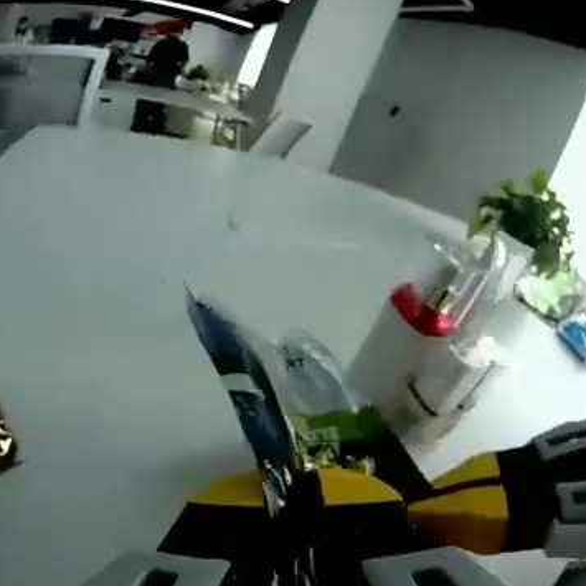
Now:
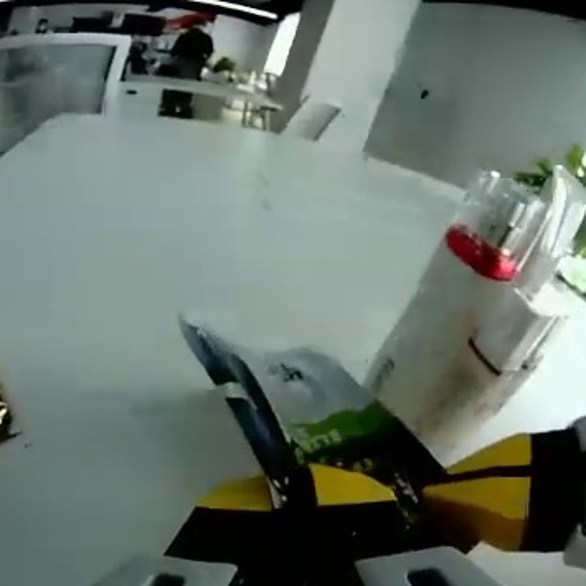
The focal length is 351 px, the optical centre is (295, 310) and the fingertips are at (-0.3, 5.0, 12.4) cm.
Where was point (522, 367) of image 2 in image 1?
[458, 407]
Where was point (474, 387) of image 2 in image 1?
[418, 424]
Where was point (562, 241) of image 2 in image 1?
[505, 285]
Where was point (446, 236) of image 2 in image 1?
[392, 296]
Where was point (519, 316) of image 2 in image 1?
[453, 367]
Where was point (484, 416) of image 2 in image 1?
[427, 447]
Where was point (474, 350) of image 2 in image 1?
[414, 394]
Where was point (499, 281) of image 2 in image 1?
[436, 337]
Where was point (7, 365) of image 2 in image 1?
[6, 397]
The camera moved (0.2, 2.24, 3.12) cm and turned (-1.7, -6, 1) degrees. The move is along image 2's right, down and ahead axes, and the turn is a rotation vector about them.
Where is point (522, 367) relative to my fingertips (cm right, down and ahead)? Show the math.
In image 1: (458, 407)
Lens distortion: too large to triangulate
Estimated depth: about 16.2 cm
Right of the camera: about 12.5 cm
Down from the camera: about 3.1 cm
From the fingertips = (right, down, depth) - fingertips = (12.5, 3.1, 16.2) - (-0.3, 5.0, 12.4) = (12.8, -1.9, 3.8) cm
Would the fingertips close on that exact spot? no
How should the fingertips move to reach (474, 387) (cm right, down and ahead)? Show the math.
In image 1: (418, 424)
Lens distortion: too large to triangulate
Estimated depth: about 16.3 cm
Right of the camera: about 9.4 cm
Down from the camera: about 4.0 cm
From the fingertips = (right, down, depth) - fingertips = (9.4, 4.0, 16.3) - (-0.3, 5.0, 12.4) = (9.7, -1.0, 3.9) cm
Would the fingertips close on that exact spot? no
